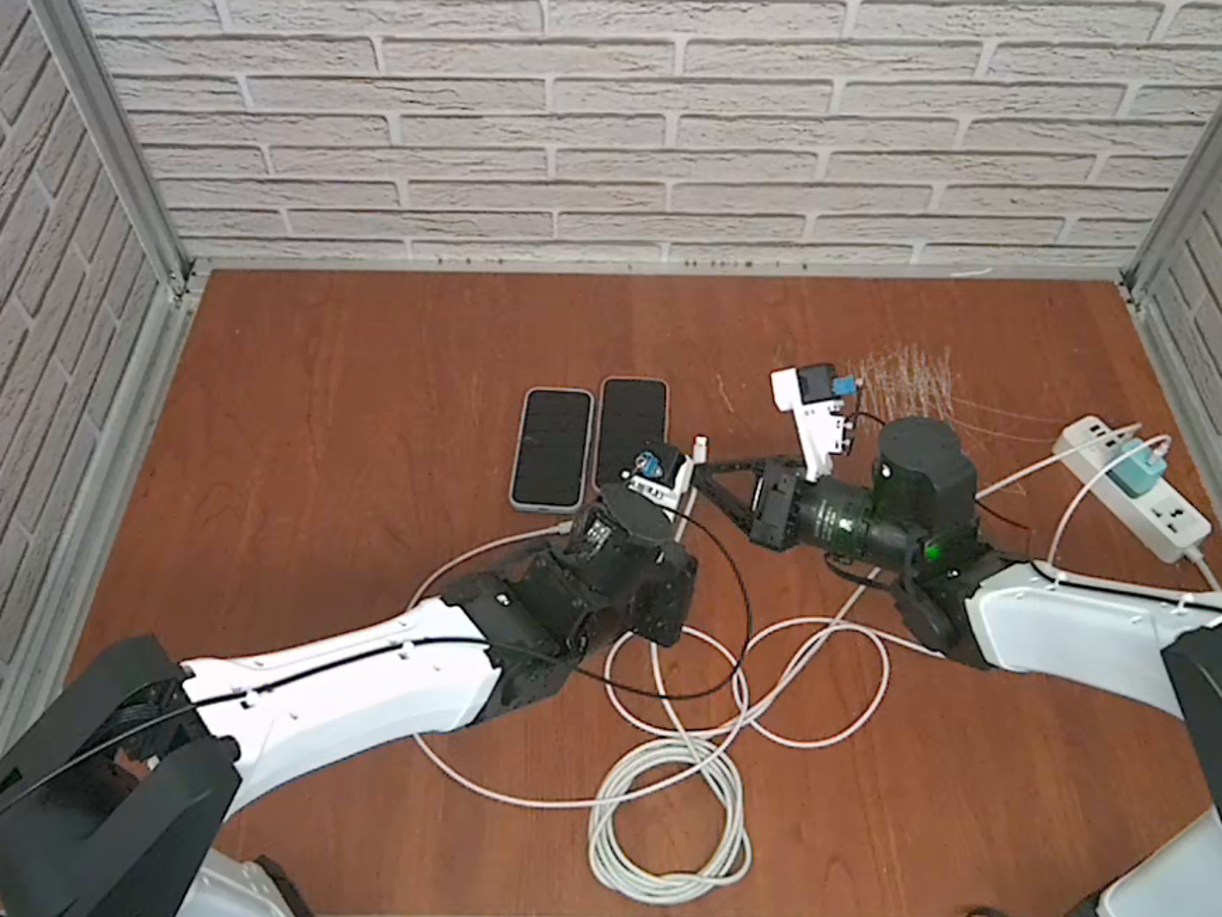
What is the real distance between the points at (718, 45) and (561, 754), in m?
0.699
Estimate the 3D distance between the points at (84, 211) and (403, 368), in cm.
36.8
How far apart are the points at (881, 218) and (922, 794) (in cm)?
64.9
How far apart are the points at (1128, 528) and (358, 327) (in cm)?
84.8
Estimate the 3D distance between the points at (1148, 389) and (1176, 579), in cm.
24.7
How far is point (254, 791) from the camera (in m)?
0.476
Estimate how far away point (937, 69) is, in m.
1.063
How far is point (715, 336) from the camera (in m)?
1.177
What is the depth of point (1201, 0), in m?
0.995
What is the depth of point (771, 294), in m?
1.214
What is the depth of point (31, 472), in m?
0.974
